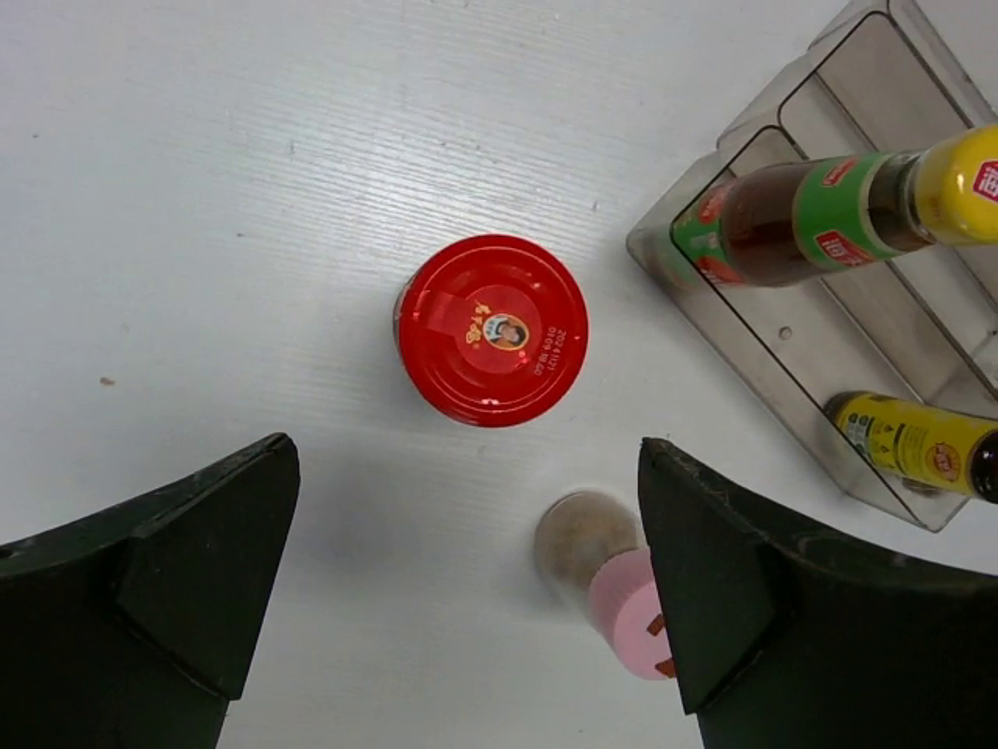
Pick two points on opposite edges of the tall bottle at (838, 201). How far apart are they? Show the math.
True size ~ 3.9 cm
Edge pixels: (831, 160), (850, 267)
Size in the image = sqrt((850 - 831)**2 + (267 - 160)**2) = 109 px
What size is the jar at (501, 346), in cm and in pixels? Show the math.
True size ~ 6.4 cm
Edge pixels: (451, 245), (536, 416)
Size in the image = sqrt((536 - 451)**2 + (416 - 245)**2) = 191 px
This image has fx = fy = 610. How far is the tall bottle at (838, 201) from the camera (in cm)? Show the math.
Depth = focal length * true size / size in the image = 610 * 3.9 / 109 = 21.8 cm
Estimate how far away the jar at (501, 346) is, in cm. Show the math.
Depth = focal length * true size / size in the image = 610 * 6.4 / 191 = 20.4 cm
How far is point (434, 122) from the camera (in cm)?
32.5
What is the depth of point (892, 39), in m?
0.36
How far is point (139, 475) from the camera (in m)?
0.32
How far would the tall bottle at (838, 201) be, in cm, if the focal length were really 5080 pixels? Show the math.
Depth = focal length * true size / size in the image = 5080 * 3.9 / 109 = 181.8 cm
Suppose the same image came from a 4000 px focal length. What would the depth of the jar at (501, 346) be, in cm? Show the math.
Depth = focal length * true size / size in the image = 4000 * 6.4 / 191 = 134.0 cm
